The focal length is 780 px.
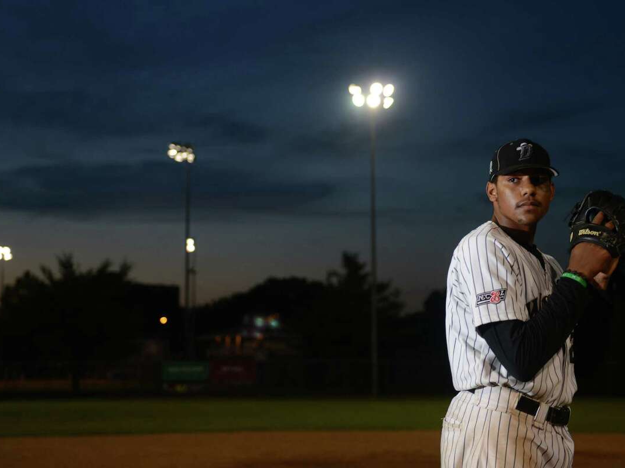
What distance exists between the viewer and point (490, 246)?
7.49ft

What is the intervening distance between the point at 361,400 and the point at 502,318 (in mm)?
24635

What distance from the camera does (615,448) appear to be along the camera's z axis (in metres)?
12.5

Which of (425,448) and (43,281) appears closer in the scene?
(425,448)

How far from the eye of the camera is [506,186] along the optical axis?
245 cm

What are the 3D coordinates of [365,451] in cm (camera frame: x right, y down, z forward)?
(82, 333, 1200)

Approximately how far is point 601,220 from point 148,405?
74.5 ft

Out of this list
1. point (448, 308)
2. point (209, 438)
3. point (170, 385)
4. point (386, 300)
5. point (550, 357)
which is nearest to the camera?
point (550, 357)

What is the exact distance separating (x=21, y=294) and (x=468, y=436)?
1538 inches

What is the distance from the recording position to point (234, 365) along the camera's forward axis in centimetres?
3008

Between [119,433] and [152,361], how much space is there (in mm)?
17549

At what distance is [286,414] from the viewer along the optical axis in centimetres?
1976

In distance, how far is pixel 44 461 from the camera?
10.8 metres

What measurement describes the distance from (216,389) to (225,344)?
41.8 m

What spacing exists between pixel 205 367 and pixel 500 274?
28.1 m

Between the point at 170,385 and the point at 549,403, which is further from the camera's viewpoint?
the point at 170,385

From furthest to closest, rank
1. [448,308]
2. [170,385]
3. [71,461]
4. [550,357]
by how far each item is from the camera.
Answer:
[170,385]
[71,461]
[448,308]
[550,357]

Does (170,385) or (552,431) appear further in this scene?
(170,385)

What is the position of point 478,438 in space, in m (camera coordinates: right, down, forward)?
(0.49, 0.60, 2.30)

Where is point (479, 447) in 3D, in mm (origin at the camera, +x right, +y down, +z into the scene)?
(488, 626, 2292)

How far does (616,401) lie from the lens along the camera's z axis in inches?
1059

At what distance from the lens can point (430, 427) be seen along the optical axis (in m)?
15.8

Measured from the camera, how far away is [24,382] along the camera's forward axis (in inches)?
1365
